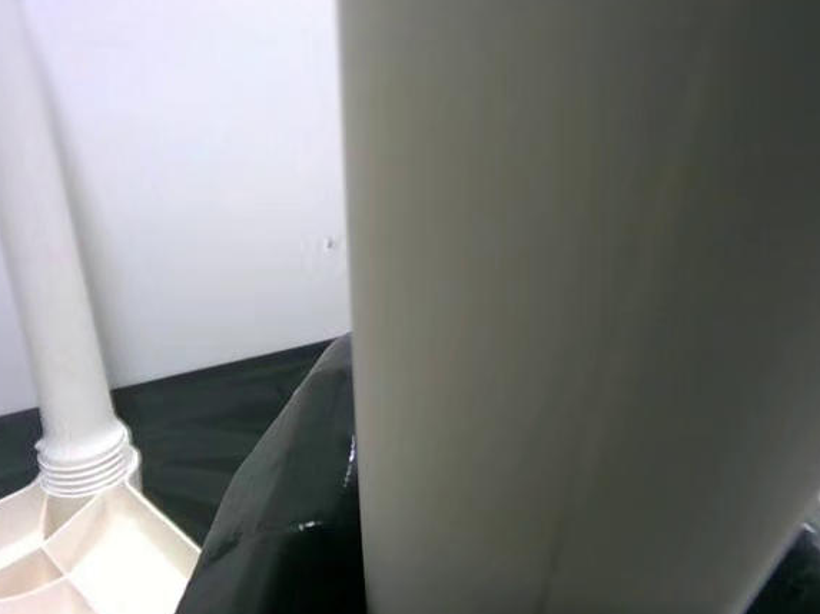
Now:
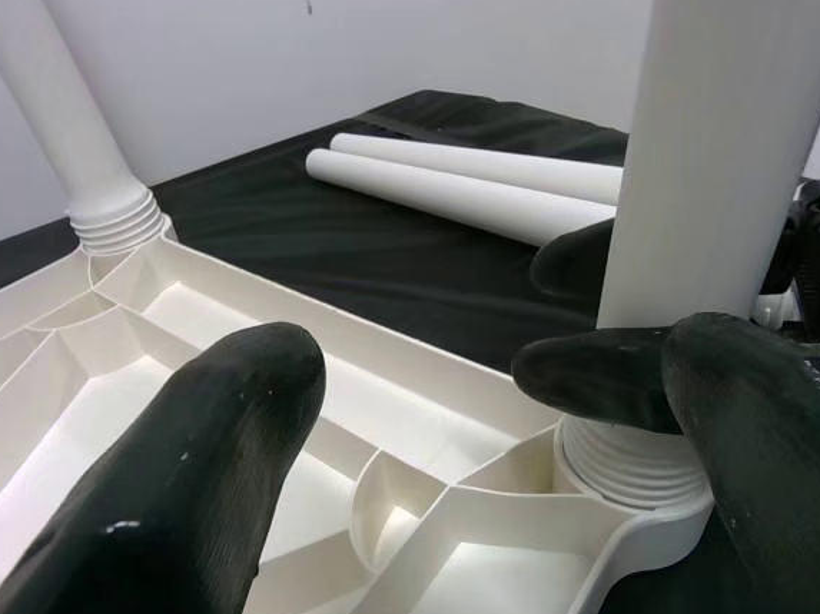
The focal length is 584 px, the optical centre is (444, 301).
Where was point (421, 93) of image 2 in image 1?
hidden
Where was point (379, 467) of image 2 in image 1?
out of view
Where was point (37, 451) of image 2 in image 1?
out of view
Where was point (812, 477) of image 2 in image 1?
on the gripper
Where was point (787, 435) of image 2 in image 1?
on the gripper
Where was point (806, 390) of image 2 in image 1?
on the gripper
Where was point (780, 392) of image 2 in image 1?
on the gripper
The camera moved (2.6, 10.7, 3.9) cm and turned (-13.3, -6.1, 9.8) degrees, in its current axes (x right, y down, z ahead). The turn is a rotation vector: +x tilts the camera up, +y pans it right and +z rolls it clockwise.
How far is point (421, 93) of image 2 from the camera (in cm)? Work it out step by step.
Match in image 1: hidden, so can't triangulate
Estimated depth ≈ 64.1 cm
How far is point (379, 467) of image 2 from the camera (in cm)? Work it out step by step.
Match in image 1: out of view, so can't triangulate
Estimated depth ≈ 19.9 cm
